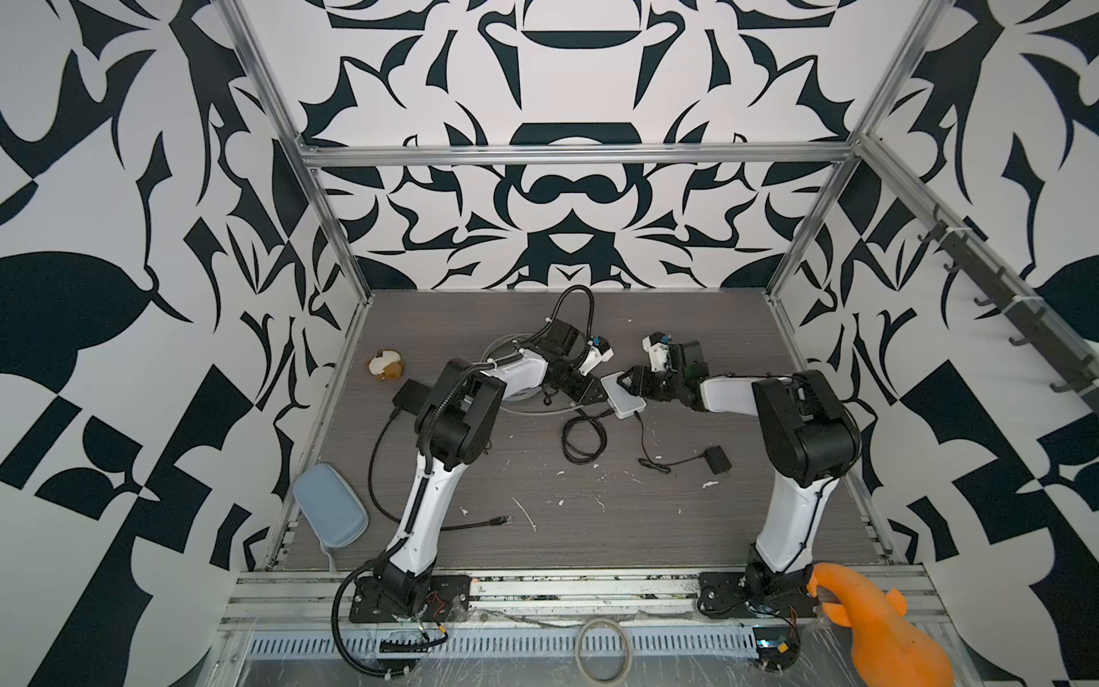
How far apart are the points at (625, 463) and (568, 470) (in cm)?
12.4
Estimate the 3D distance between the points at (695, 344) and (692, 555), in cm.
39.3
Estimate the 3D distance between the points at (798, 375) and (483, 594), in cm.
63.3
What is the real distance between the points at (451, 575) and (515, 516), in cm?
15.0
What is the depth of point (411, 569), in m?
0.639
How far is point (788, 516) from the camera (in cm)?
58.7
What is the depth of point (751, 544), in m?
0.684
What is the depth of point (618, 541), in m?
0.820
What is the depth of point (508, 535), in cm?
83.3
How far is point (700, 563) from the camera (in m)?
0.799
